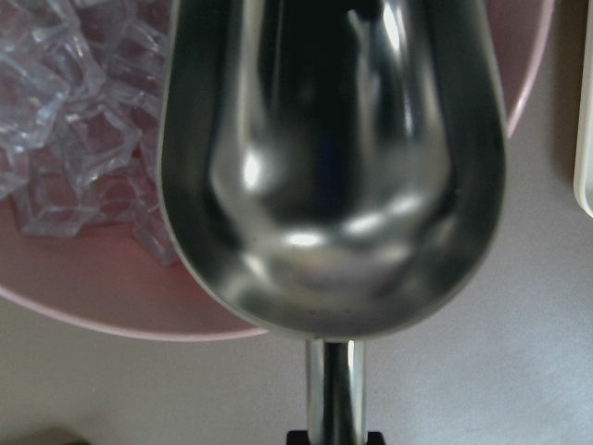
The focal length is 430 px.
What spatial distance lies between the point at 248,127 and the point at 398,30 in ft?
0.190

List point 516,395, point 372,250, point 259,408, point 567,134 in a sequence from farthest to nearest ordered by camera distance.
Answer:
point 516,395, point 259,408, point 567,134, point 372,250

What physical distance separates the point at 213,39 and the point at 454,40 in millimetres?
80

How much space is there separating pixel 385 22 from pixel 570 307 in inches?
11.00

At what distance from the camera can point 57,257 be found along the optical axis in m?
0.191

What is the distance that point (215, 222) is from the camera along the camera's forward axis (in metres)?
0.139

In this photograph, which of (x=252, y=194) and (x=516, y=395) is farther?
(x=516, y=395)

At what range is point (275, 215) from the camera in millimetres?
138

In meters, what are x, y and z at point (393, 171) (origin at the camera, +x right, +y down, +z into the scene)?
(0.031, -0.016, 0.141)

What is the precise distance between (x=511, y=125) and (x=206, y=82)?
111 mm

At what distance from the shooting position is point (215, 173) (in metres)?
0.139

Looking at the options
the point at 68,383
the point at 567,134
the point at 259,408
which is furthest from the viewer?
the point at 259,408

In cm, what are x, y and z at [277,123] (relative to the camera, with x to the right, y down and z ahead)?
(-0.7, -3.2, 13.9)

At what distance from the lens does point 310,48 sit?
13.8cm

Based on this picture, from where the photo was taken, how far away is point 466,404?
0.355 meters

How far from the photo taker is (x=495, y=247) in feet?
0.921

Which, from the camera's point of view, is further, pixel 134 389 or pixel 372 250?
pixel 134 389

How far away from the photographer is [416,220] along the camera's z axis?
0.142m

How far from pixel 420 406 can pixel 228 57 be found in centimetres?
31.8

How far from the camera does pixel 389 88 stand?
0.141 m

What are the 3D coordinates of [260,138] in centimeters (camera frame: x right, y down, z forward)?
(-1.2, -2.7, 14.0)

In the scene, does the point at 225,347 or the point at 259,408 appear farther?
the point at 259,408

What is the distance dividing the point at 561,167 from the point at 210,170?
22.2 centimetres
